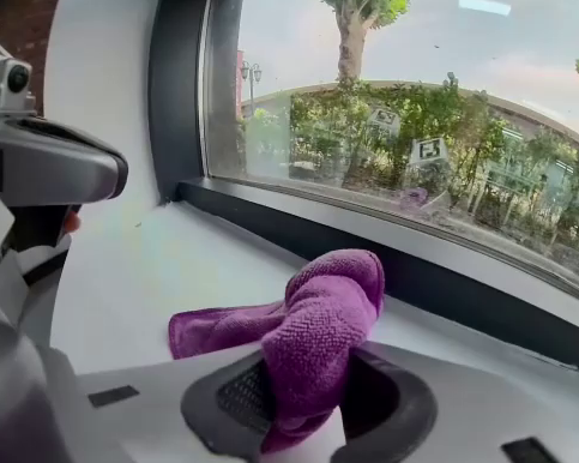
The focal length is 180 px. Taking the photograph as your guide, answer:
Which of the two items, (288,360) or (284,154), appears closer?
(288,360)

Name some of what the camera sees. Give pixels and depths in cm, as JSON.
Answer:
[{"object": "sill", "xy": [158, 274], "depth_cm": 19.9}, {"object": "cloth", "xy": [320, 310], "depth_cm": 7.7}]

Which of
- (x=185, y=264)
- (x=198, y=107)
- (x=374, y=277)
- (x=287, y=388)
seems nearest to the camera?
(x=287, y=388)

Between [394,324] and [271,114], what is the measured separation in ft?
1.152

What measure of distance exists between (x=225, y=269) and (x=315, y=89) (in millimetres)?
272

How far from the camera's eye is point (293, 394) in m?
0.062

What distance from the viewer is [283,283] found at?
0.179 m

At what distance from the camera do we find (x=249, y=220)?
260mm

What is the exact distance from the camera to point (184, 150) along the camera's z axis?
0.391m

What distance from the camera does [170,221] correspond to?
0.332 m

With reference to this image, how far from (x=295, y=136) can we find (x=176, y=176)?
30.6cm

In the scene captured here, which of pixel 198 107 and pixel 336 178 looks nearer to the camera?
pixel 336 178

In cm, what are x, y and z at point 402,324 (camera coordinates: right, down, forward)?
(9.5, 7.9, 12.4)

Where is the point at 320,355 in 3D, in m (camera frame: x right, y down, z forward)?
(0.012, 0.050, 0.063)

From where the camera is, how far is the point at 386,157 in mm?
194

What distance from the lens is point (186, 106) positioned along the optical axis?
352 millimetres

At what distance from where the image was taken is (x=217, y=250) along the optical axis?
0.783 ft

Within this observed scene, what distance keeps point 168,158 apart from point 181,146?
41mm
